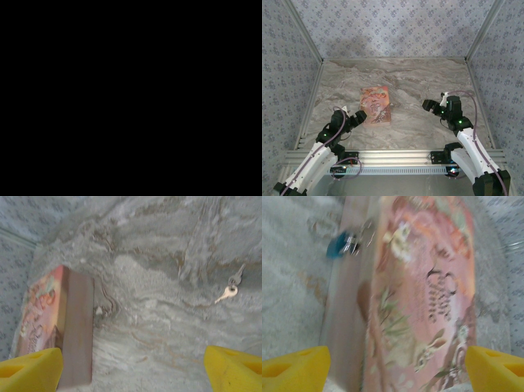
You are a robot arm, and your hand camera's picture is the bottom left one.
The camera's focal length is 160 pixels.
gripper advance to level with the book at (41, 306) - 0.228 metres
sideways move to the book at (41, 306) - left by 0.198 metres
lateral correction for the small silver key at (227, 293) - right
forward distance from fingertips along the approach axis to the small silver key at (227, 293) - 0.113 metres
